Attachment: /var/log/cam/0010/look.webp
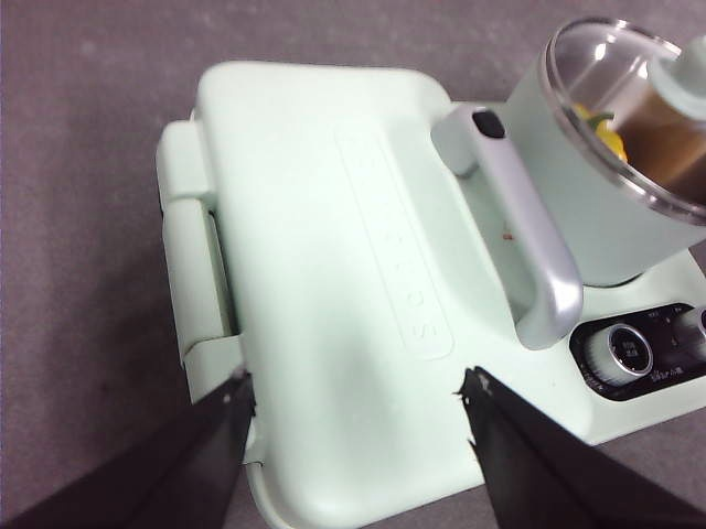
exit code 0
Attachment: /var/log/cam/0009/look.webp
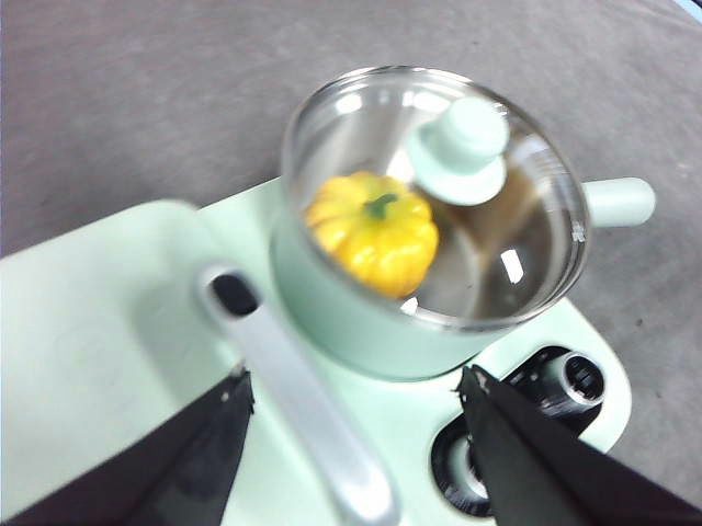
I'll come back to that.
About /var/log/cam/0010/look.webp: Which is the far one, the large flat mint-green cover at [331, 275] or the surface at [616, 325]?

surface at [616, 325]

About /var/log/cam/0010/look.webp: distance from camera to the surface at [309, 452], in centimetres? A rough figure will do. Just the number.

20

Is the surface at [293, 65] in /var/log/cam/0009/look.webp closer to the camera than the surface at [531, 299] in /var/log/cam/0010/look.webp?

no

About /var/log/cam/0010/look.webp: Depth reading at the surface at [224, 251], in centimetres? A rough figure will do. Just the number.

25

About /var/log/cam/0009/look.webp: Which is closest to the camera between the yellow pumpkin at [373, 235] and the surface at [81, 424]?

surface at [81, 424]

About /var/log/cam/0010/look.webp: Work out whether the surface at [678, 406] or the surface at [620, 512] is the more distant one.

surface at [678, 406]

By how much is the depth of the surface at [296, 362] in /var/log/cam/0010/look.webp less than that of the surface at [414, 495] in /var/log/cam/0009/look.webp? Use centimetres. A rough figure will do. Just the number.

5

